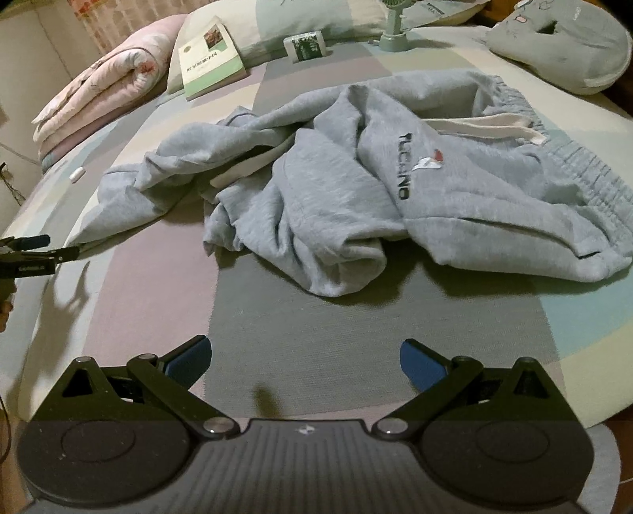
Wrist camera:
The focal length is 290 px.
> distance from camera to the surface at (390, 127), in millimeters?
It's 183 millimeters away.
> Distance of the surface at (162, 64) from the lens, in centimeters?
Maybe 72 centimeters.
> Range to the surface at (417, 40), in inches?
Approximately 20 inches.
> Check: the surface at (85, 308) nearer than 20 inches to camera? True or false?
True.
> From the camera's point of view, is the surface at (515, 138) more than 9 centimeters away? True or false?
True.
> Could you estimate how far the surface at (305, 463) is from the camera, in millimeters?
I'd estimate 46 millimeters.
